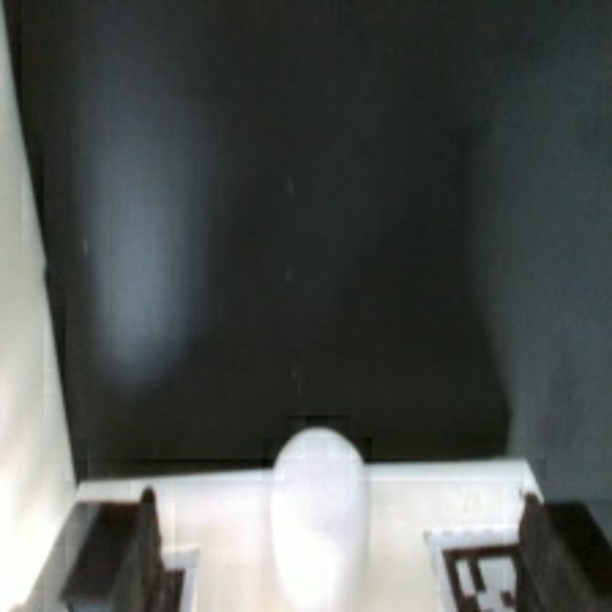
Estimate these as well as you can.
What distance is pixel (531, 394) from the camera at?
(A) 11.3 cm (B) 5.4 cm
(A) 11.3 cm
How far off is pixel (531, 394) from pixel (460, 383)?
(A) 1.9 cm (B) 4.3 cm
(A) 1.9 cm
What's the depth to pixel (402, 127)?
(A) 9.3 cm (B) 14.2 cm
(A) 9.3 cm
